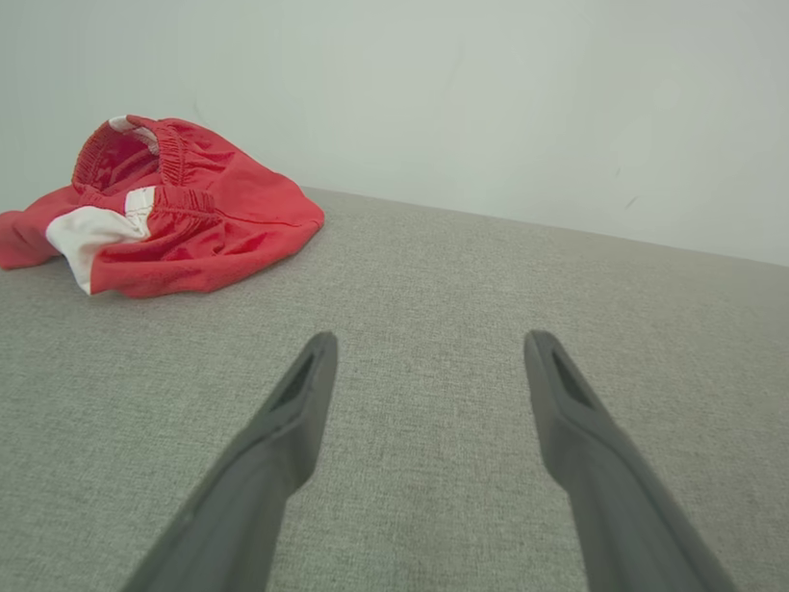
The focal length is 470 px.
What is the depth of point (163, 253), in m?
0.274
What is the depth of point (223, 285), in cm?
28.3
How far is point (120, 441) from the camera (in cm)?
19.6
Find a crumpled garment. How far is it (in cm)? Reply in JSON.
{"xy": [183, 221], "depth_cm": 28.0}
